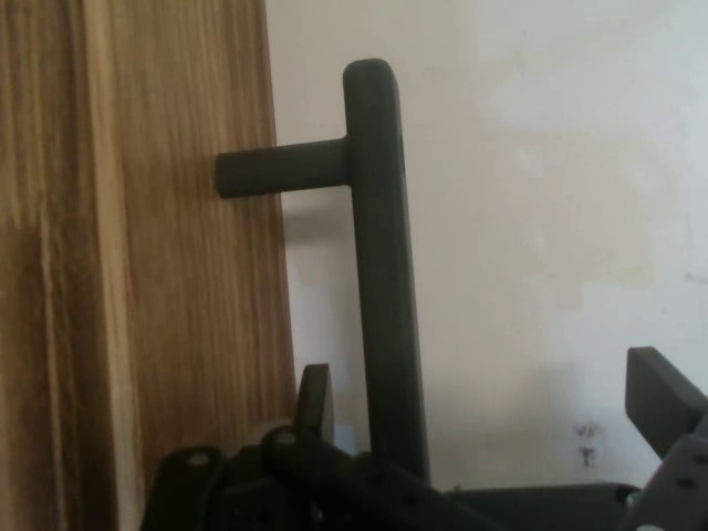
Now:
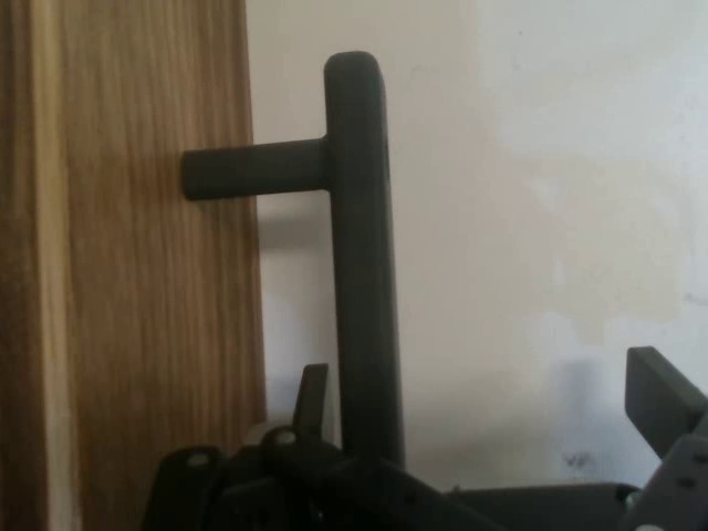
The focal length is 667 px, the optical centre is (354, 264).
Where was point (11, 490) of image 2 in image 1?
[85, 453]
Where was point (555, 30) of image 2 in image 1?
[559, 28]
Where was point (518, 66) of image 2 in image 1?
[524, 63]
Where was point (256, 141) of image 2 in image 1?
[279, 142]
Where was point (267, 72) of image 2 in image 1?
[288, 76]
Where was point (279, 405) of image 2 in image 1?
hidden
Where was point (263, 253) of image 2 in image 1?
[289, 246]
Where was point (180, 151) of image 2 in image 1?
[215, 153]
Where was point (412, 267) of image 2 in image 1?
[428, 254]
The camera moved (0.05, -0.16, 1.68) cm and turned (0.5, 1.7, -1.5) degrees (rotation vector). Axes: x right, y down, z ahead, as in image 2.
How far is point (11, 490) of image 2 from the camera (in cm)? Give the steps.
Same point in image 1: (85, 453)
Lens distortion: small
With the camera's turn undone = (85, 453) rotated by (-0.5, -1.7, 1.5) degrees = (56, 454)
Parallax in x = 56 - 11 = 45 px
Pixels from centre = 56 - 354 = -298 px
Depth = (focal length * move right - pixels from centre * move ahead) / parallax = (667 * 0.05 - (-298) * 1.68) / 45 = (33.35 - (-500.64)) / 45 = 533.99 / 45 = 11.9 cm
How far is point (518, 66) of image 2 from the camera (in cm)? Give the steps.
Same point in image 1: (524, 63)
Lens distortion: small
With the camera's turn undone = (524, 63) rotated by (-0.5, -1.7, 1.5) degrees = (508, 75)
Parallax in x = 508 - 518 = -10 px
Pixels from centre = 508 - 354 = 154 px
Depth = (focal length * move right - pixels from centre * move ahead) / parallax = (667 * 0.05 - 154 * 1.68) / (-10) = (33.35 - 258.72) / (-10) = -225.37 / (-10) = 22.5 cm
